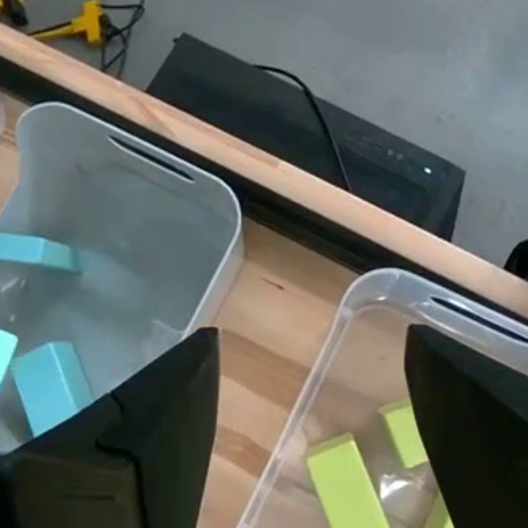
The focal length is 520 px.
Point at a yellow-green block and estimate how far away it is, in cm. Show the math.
Location: (350, 503)
Edge pixels: (322, 506), (373, 487)
Size in the image = sqrt((373 - 322)^2 + (506 - 487)^2) = 54 px
Real size: about 3.0 cm
Depth = focal length * real size / size in the image = 520 * 3.0 / 54 = 28.9 cm
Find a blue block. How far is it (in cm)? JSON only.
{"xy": [53, 385], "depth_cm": 30.3}
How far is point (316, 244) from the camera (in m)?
0.327
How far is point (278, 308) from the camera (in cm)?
33.5
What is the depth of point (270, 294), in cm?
33.7
